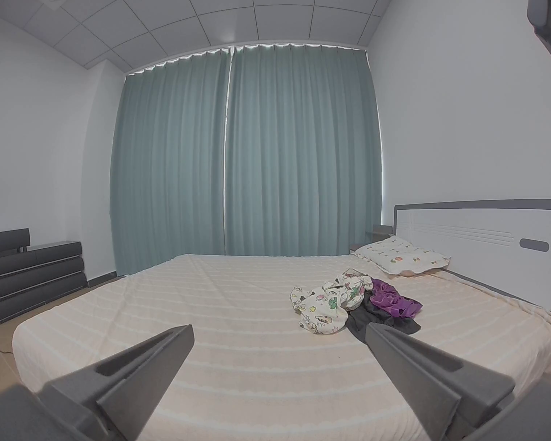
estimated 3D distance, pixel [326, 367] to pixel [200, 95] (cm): 262.5
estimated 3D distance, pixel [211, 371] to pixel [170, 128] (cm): 243.2
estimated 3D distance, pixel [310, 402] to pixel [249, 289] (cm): 62.5
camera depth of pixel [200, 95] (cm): 193.9
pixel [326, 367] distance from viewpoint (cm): 36.4
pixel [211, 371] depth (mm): 346
